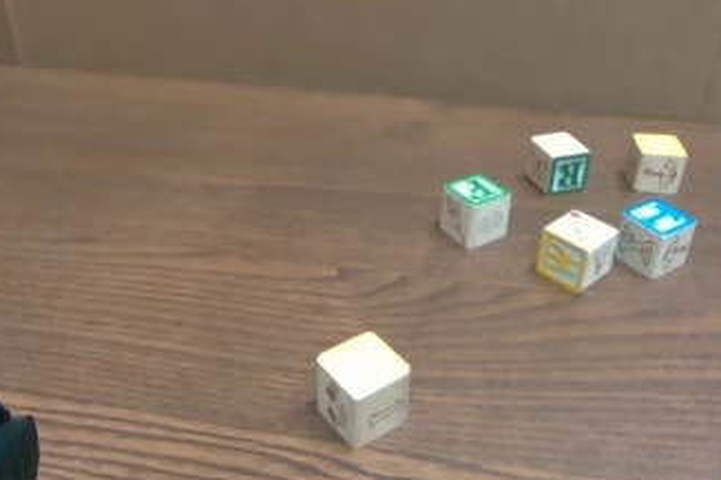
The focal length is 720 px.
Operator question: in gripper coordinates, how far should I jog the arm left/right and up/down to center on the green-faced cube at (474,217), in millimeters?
In the gripper's own frame, pointing the fingers straight at the green-faced cube at (474,217) calls for a shift of 65 mm to the right and 127 mm down.

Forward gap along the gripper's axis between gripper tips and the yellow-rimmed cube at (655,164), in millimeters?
The remaining forward travel before the fingers are even with the yellow-rimmed cube at (655,164) is 367 mm.

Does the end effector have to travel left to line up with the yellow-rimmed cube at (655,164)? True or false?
false

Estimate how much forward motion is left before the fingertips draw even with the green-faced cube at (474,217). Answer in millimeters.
Projected onto the approach axis, the distance from the fingertips to the green-faced cube at (474,217) comes to 296 mm.

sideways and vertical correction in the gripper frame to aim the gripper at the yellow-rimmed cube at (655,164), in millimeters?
In the end effector's frame, pointing the fingers straight at the yellow-rimmed cube at (655,164) calls for a shift of 196 mm to the right and 125 mm down.

